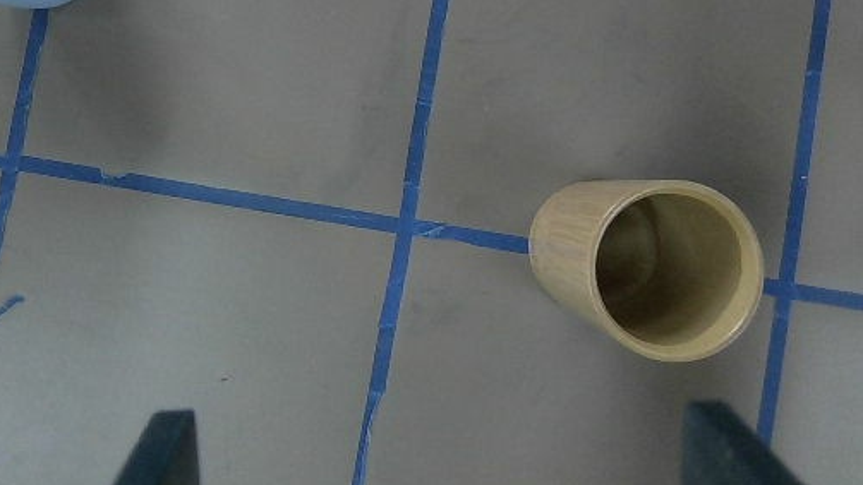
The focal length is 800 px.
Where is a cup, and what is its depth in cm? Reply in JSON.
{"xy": [656, 263], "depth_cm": 47.1}
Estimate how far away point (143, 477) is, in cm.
12.0
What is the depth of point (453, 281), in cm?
48.7
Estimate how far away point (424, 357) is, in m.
0.48
